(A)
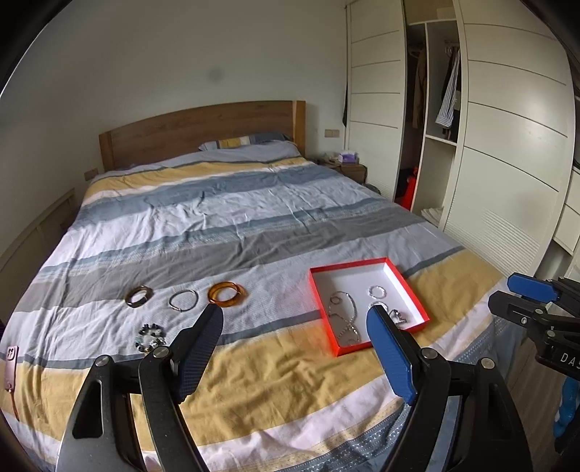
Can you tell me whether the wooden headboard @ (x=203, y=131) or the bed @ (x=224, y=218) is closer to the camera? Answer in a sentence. The closer one is the bed.
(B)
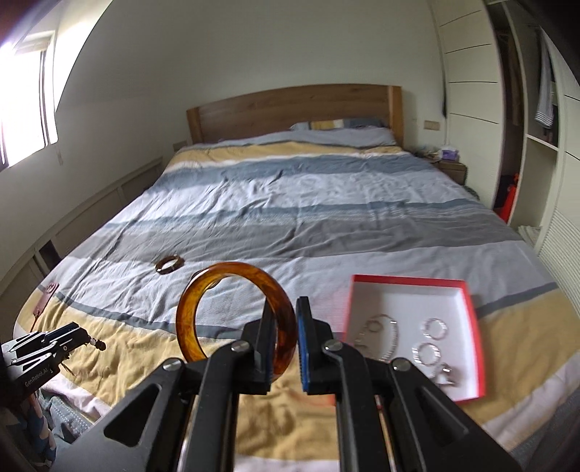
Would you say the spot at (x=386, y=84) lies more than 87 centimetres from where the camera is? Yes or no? yes
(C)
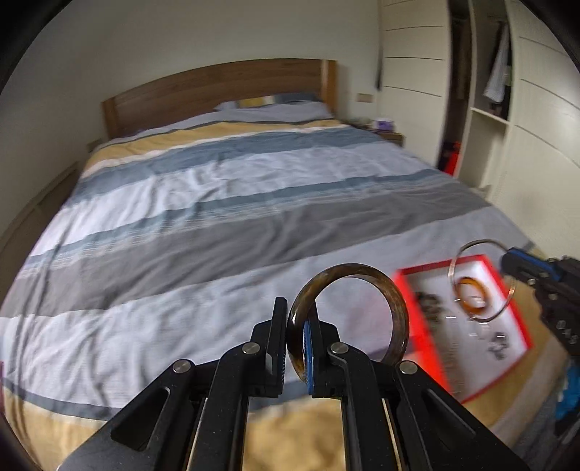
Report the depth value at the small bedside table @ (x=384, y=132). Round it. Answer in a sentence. The depth is 156 centimetres.
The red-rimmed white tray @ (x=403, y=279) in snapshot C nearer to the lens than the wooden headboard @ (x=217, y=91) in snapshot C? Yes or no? yes
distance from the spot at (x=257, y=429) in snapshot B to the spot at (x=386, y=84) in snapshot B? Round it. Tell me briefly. ~211 centimetres
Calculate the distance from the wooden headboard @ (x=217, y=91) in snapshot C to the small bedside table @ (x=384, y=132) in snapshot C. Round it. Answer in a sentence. It's about 134 centimetres.
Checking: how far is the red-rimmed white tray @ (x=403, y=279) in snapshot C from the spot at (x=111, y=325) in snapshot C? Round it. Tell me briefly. Just about 44 centimetres.
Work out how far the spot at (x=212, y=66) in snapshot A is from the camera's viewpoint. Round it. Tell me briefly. 131 centimetres or so.
